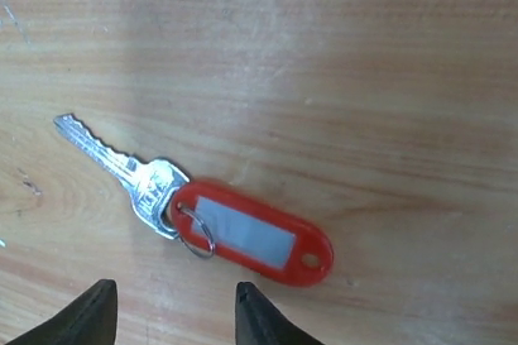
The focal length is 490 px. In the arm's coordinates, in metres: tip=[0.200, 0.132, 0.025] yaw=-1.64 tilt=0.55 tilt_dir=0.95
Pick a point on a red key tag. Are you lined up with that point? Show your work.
Red key tag: pixel (257, 235)
Spot straight below the gripper: (196, 267)
Offset right in the image ~ 0.020 m
Offset up in the image ~ 0.021 m
Image right, in the arm's axes = (cos(yaw), sin(yaw)) = (cos(-1.64), sin(-1.64)) = (-0.069, -0.998)
Image up, in the arm's axes = (-sin(yaw), cos(yaw)) = (0.998, -0.069)
Move = offset right * image right + offset up * image up = 0.020 * (-0.069, -0.998) + 0.021 * (0.998, -0.069) = (0.020, -0.021) m
Target = tip + move = (0.200, 0.132) + (0.020, -0.021) = (0.220, 0.111) m
Distance to move = sqrt(0.020**2 + (-0.021)**2) = 0.029 m
Lined up (within 0.02 m)? 0.029 >= 0.02, so no
